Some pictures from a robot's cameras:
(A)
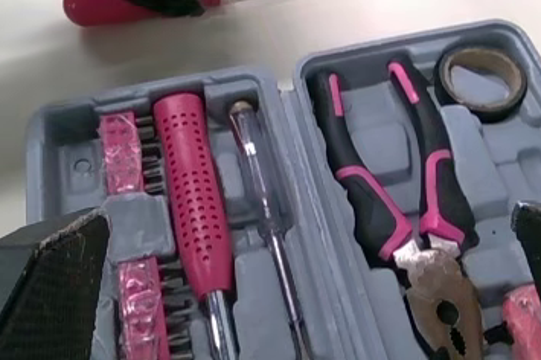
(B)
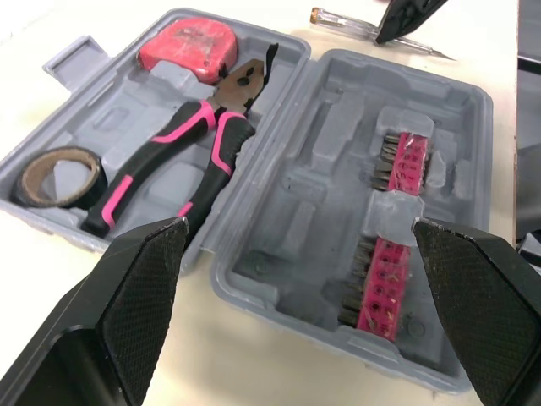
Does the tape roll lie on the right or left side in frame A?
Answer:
Right.
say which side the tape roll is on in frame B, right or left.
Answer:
Left.
